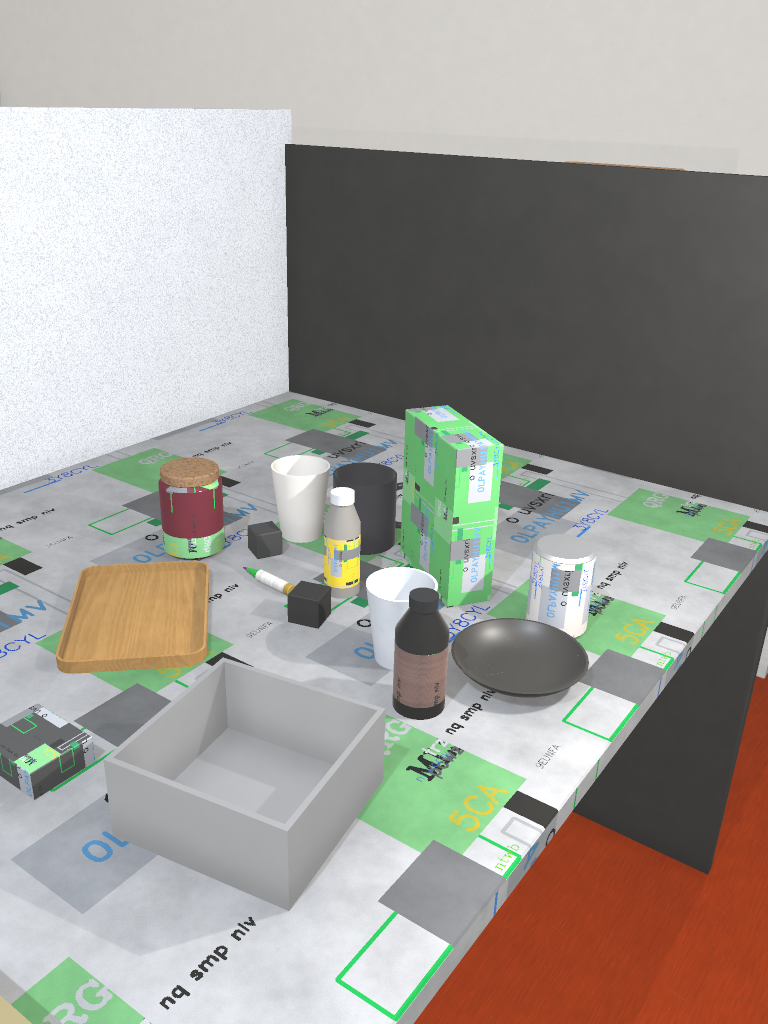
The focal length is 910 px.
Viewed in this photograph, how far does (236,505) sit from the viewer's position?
1.428 metres

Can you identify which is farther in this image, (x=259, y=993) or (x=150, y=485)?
(x=150, y=485)

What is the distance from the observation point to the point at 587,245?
1.491 meters

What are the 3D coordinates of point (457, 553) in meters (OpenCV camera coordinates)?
(0.091, 0.051, 1.130)

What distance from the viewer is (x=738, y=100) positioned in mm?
3735

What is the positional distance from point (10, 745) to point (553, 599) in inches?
23.61

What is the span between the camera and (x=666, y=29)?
146.36 inches

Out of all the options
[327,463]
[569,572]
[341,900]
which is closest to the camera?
[341,900]

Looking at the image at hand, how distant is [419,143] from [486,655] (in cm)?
364.5

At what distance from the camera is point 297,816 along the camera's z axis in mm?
703

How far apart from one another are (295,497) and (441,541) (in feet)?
0.792

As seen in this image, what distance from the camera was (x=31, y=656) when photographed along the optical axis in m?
1.035

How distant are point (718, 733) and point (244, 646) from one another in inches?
38.87

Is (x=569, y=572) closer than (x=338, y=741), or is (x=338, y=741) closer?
(x=338, y=741)

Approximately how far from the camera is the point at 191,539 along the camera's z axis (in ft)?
4.061

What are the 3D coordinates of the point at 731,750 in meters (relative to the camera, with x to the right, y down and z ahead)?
(0.623, 0.428, 1.639)

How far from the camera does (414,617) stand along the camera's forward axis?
0.915m

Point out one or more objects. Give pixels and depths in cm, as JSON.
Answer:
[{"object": "bottle", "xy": [342, 545], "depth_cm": 114.1}, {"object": "box", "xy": [450, 502], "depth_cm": 110.7}]
